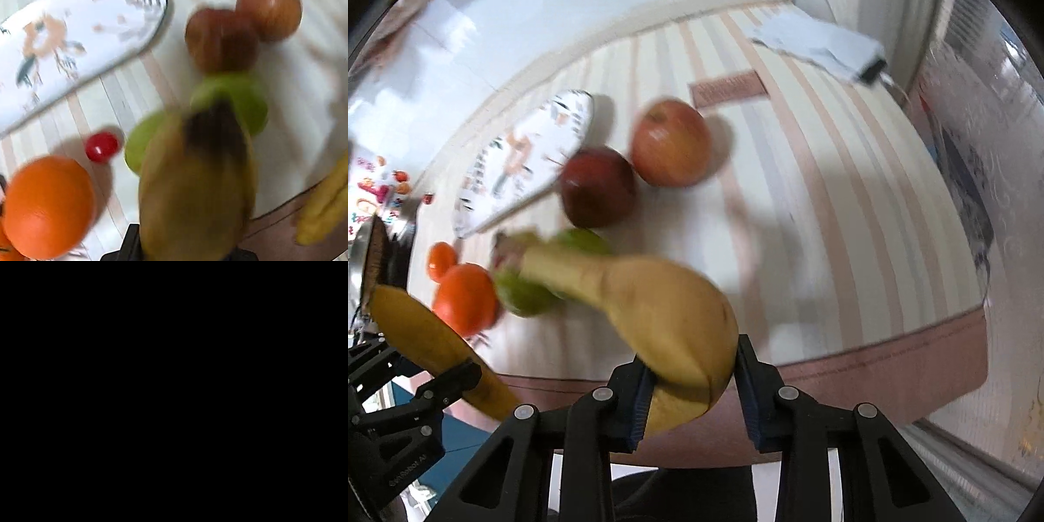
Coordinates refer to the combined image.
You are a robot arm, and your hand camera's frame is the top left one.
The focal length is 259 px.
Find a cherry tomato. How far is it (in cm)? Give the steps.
Pixel: (101, 146)
Edges: (88, 158), (114, 135)
Span in pixels = √((114 - 88)² + (158 - 135)²) = 35 px
True span ≈ 3.2 cm
Distance from the camera = focal length · true span / span in pixels = 259 · 3.2 / 35 = 23.7 cm
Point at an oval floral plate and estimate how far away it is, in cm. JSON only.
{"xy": [66, 45], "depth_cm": 27.0}
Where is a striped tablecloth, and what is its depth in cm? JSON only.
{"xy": [301, 79], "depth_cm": 24.4}
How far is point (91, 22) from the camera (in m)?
0.271
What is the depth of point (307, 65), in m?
0.246
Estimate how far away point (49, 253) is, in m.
0.185
